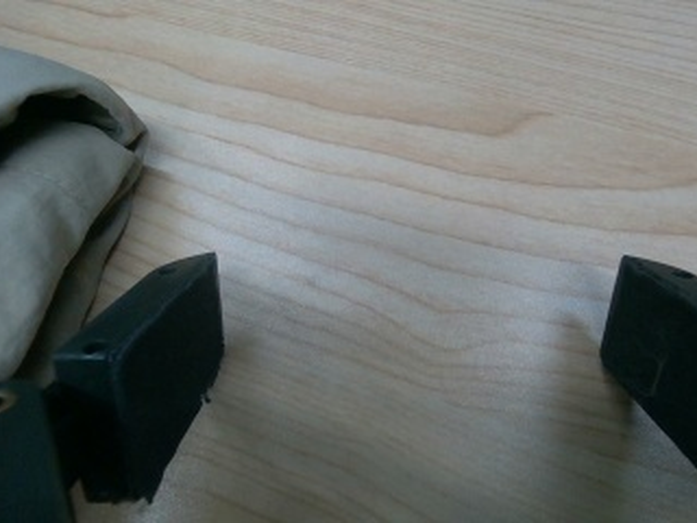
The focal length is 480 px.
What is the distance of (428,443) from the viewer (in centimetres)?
9.2

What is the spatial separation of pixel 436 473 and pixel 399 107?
0.306 ft

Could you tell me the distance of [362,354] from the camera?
100 mm

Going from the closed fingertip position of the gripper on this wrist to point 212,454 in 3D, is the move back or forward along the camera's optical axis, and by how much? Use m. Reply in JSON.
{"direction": "back", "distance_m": 0.019}

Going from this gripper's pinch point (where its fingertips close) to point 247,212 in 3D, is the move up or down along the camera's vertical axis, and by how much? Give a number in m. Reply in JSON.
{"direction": "up", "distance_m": 0.018}

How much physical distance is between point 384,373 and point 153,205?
7.0cm

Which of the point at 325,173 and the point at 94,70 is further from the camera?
the point at 94,70

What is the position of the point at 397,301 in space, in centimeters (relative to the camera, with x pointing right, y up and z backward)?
(1.1, -0.9, -10.5)

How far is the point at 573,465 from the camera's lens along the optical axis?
3.51 inches

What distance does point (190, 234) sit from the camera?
11.5 centimetres

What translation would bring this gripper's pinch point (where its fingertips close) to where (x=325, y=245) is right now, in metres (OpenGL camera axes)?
(-0.018, 0.010, 0.000)

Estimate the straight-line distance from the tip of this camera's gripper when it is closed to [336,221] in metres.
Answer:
0.023

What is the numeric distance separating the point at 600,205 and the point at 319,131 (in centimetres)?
7.4

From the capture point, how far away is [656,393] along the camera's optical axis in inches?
2.92

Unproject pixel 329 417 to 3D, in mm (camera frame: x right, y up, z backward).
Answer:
(-4, -31, -95)

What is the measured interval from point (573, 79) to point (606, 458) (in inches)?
4.03

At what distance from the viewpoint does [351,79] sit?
13.7 centimetres

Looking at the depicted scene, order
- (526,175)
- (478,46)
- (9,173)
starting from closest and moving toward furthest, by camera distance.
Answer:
(9,173) < (526,175) < (478,46)

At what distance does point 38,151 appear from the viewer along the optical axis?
0.312ft

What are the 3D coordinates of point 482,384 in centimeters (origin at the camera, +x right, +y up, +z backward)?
(2.8, -2.5, -9.6)

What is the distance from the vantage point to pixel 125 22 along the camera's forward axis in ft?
0.497

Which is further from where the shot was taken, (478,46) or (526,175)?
(478,46)

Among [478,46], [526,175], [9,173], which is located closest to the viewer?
[9,173]

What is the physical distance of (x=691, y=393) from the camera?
6.8cm

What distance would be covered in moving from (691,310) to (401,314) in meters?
0.053

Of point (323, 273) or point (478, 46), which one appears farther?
point (478, 46)

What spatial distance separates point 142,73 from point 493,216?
109mm
